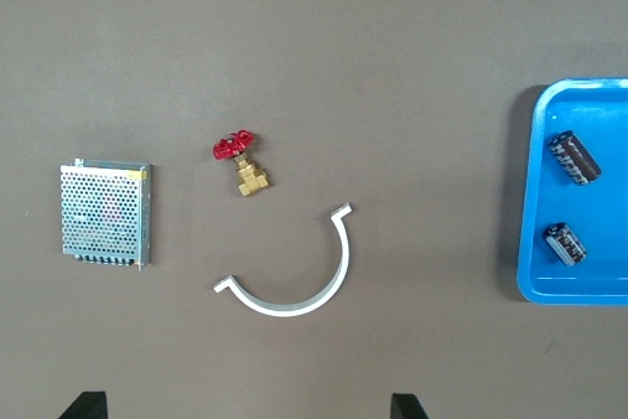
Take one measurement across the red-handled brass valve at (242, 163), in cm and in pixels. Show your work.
Physical span ~ 7.1 cm
Opposite edges: (229, 137), (257, 191)
Span in the image = sqrt((257 - 229)**2 + (191 - 137)**2) = 61 px
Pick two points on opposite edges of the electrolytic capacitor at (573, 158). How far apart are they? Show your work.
Physical span ~ 6.6 cm
Opposite edges: (557, 136), (591, 181)
Span in the image = sqrt((591 - 557)**2 + (181 - 136)**2) = 56 px
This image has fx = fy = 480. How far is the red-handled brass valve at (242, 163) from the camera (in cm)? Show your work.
Depth = focal length * physical span / span in the image = 480 * 7.1 / 61 = 55.9 cm
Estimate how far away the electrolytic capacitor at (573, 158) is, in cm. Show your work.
Depth = focal length * physical span / span in the image = 480 * 6.6 / 56 = 56.6 cm
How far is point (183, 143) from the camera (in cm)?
59.2
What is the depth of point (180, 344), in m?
0.65
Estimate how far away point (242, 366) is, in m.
0.65
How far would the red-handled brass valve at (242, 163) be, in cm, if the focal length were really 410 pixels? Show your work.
Depth = focal length * physical span / span in the image = 410 * 7.1 / 61 = 47.7 cm
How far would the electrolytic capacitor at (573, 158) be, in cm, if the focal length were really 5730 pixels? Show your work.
Depth = focal length * physical span / span in the image = 5730 * 6.6 / 56 = 675.3 cm
